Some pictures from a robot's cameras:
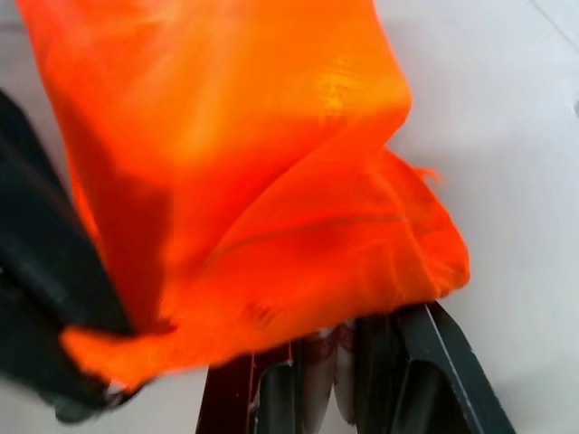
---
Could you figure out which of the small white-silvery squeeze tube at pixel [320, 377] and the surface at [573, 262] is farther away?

surface at [573, 262]

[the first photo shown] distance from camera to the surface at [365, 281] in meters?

0.06

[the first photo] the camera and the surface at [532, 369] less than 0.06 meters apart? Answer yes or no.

No

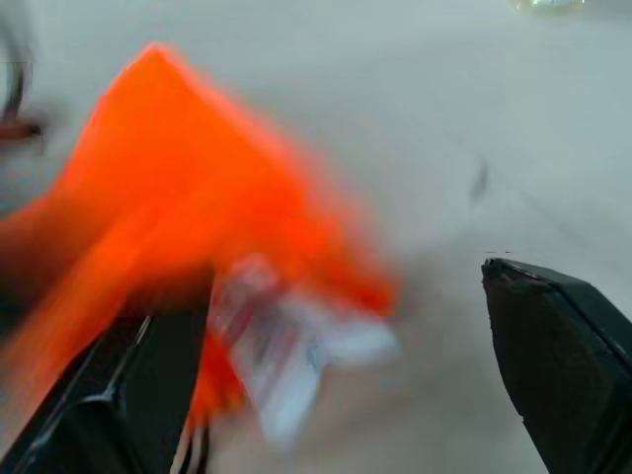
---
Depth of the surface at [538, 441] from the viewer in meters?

0.07

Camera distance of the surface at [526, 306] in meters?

0.08

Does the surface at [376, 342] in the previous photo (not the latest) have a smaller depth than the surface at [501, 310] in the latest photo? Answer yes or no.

Yes

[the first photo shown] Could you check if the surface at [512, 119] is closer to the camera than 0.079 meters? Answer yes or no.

No

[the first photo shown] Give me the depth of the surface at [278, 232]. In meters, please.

0.06

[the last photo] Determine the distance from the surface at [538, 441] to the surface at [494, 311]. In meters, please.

0.03

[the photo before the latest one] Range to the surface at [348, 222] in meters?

0.06

